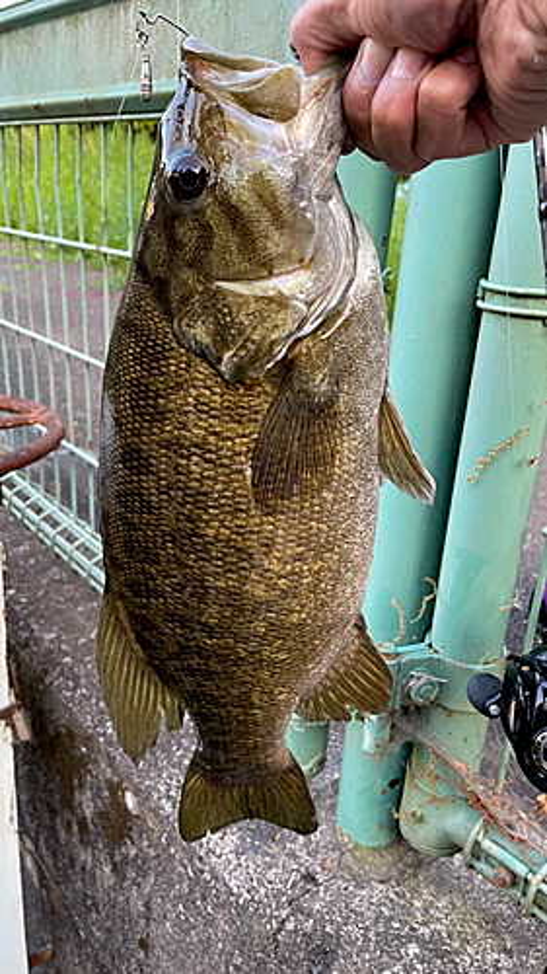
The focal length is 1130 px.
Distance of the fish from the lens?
Approx. 550 mm.
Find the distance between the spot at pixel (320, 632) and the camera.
Approx. 593 mm.
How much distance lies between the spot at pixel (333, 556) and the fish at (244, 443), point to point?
Approx. 78 mm.
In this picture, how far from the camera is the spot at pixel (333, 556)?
Approx. 579 mm.
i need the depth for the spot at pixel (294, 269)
Approx. 544 mm.
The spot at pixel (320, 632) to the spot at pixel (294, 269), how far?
Approx. 188 mm.
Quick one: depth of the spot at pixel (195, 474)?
Approx. 550 mm.
